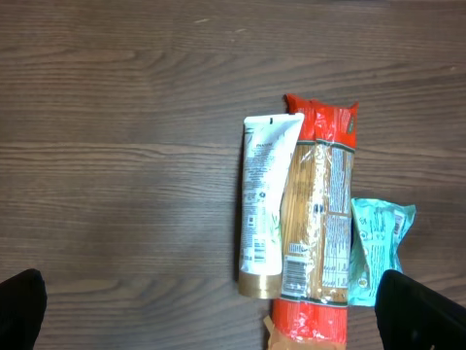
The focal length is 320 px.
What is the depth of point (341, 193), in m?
0.37
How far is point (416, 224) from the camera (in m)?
0.41
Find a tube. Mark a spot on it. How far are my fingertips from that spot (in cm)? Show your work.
Where the fingertips would meet: at (202, 287), depth ~ 9.5 cm
Tube: at (272, 130), depth ~ 37.3 cm
Forward = object depth - fingertip depth = 37.3 - 9.5 = 27.8 cm
Right of the fingertips ~ 7.9 cm
Down from the fingertips ~ -8.7 cm
Straight-line distance = sqrt(forward**2 + right**2 + down**2) = sqrt(27.8**2 + 7.9**2 + (-8.7)**2) = 30.2 cm
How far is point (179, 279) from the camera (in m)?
0.38
